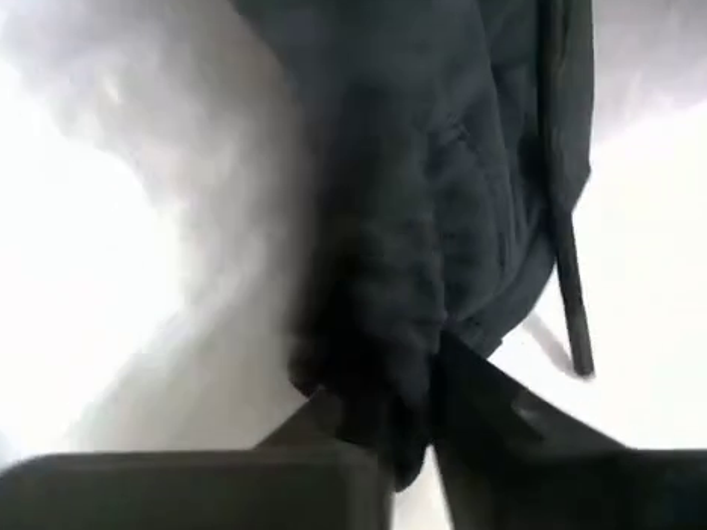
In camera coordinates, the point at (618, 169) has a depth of 15.1 cm.
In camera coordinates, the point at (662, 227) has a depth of 15.4 cm.
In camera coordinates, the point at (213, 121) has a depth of 10.8 cm.
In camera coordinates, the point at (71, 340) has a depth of 9.3 cm.
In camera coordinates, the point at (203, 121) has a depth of 10.7 cm.
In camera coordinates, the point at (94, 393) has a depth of 9.3 cm.
